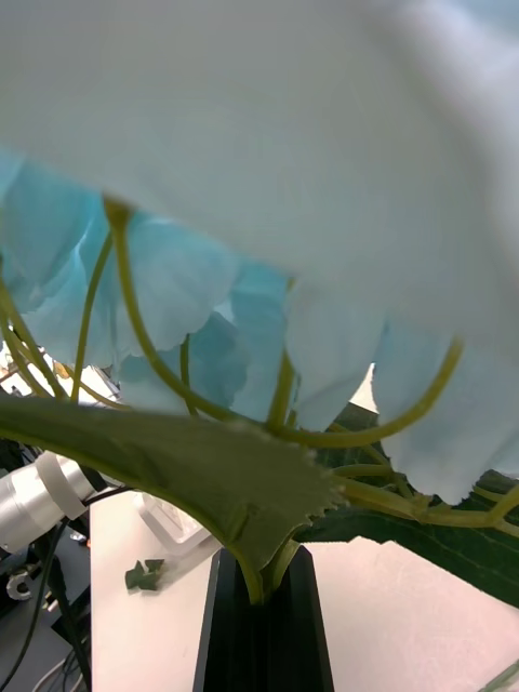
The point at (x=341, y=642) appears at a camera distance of 45.9 cm.
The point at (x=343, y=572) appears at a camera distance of 52.9 cm.
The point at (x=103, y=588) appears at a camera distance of 72.7 cm.
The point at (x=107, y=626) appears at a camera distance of 64.9 cm.
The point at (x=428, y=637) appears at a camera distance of 42.3 cm.
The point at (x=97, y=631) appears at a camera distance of 65.0 cm.
